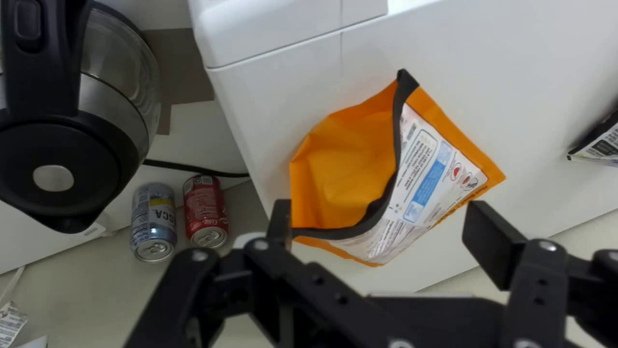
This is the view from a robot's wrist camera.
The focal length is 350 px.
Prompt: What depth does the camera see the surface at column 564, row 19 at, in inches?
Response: 9.1 in

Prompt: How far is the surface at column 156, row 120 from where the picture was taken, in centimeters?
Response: 40.7 cm

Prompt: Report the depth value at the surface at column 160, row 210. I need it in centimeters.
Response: 56.4 cm

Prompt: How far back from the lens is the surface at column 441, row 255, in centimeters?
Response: 41.8 cm

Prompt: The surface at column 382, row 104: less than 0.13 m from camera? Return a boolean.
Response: False

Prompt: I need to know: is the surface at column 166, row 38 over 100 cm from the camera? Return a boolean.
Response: False

